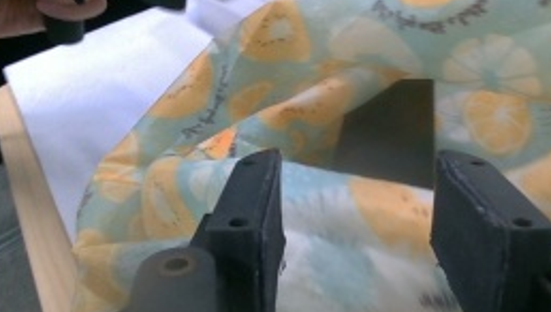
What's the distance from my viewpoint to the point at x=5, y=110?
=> around 50.9 cm
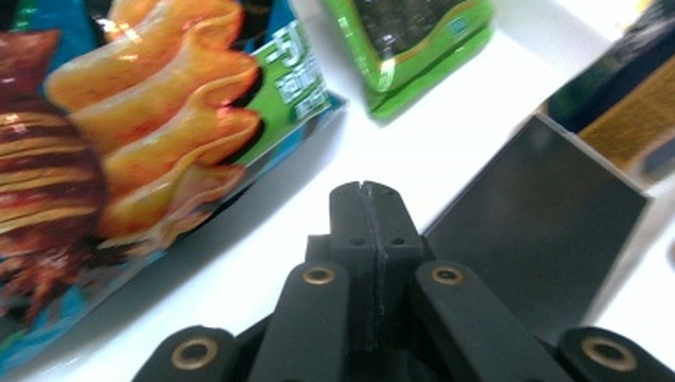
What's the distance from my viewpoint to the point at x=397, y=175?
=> around 18.5 cm
